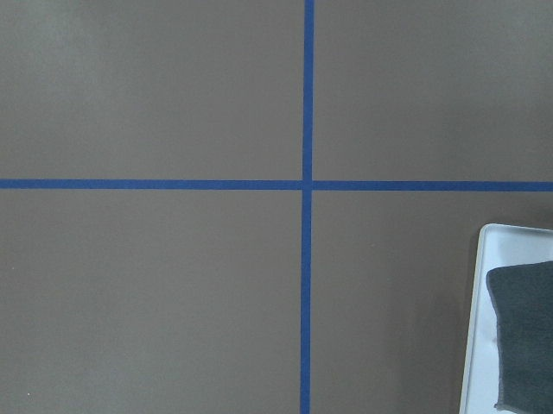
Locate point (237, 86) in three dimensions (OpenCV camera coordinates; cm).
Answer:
(-4.2, -12.9, 42.1)

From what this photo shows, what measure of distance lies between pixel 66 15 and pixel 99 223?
0.741 ft

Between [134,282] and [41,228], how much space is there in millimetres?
114

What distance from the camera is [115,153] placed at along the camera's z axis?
0.422 metres

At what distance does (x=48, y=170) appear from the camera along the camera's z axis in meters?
0.423

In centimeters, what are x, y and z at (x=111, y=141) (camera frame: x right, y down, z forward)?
(-17.3, -7.1, 42.3)

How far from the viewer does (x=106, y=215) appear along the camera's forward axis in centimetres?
42.1

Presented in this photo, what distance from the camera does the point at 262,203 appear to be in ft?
1.367

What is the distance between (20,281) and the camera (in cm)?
42.1

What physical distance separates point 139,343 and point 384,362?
25.2 centimetres

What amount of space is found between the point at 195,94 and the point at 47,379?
335 mm

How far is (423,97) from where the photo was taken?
41.5 cm

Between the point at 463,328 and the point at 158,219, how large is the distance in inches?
13.07

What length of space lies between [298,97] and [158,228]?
0.201 metres

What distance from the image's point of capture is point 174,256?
1.370 ft

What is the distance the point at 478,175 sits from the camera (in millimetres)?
412

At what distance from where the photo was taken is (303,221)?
1.362 ft

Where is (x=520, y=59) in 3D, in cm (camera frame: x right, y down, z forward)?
(25.2, -15.5, 41.4)
